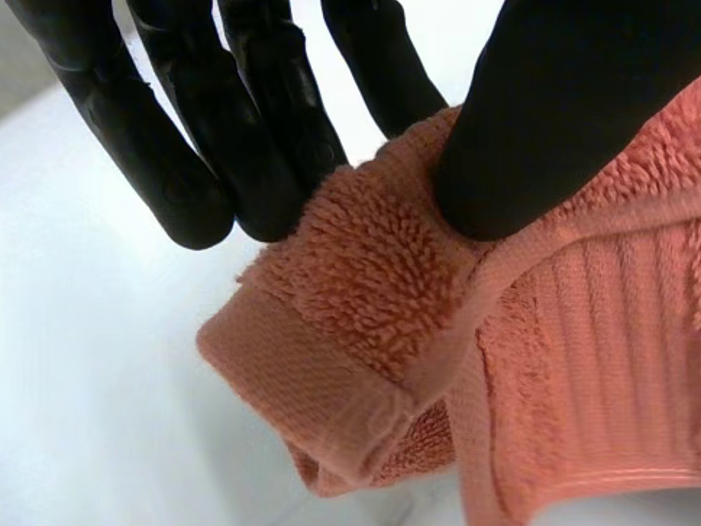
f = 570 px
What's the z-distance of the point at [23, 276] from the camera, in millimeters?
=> roughly 411mm
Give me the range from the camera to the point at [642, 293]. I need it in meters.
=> roughly 0.14m
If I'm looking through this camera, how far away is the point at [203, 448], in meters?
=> roughly 0.28m
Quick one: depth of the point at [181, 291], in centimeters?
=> roughly 35cm
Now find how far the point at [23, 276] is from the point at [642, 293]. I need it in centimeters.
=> roughly 41cm
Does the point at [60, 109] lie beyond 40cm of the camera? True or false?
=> true
